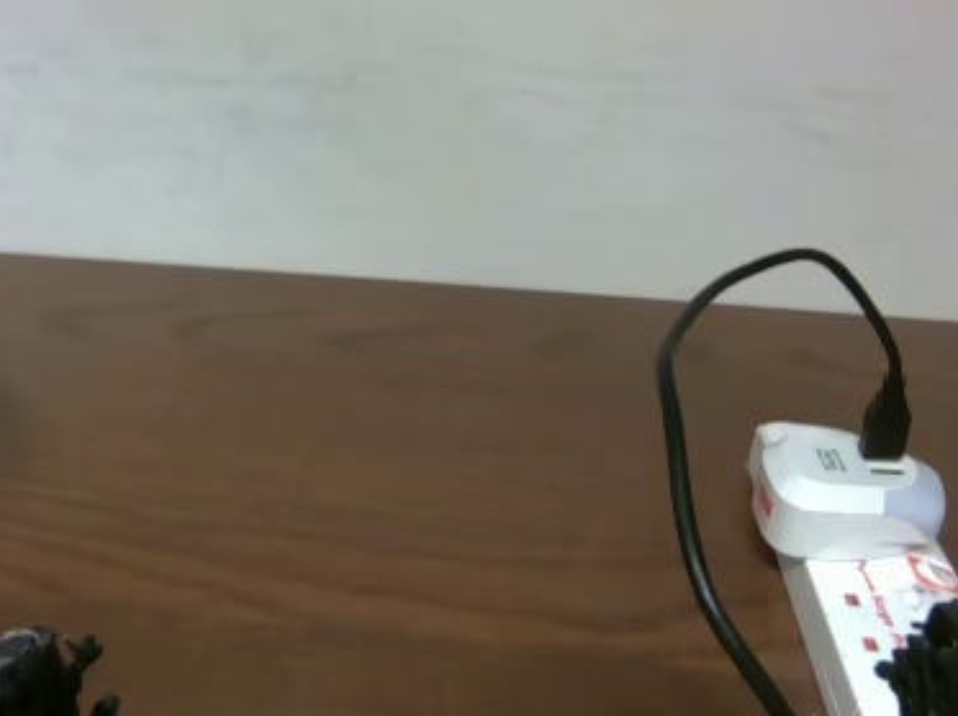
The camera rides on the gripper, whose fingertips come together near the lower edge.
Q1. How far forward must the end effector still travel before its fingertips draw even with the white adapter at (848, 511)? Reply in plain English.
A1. The axial distance from the jaws to the white adapter at (848, 511) is 19.9 centimetres.

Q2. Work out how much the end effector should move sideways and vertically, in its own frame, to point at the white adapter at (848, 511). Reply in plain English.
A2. The alignment correction needed for the white adapter at (848, 511) in the gripper's own frame is 14.2 centimetres to the right and 10.1 centimetres down.

